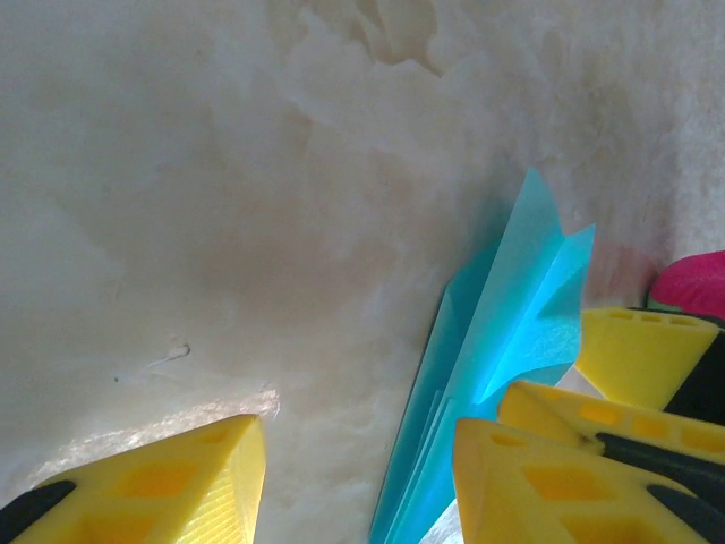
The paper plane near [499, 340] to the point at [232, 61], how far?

Roughly 0.155 m.

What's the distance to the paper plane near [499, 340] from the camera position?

Roughly 0.202 m.

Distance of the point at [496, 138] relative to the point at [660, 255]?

Roughly 0.257 m.

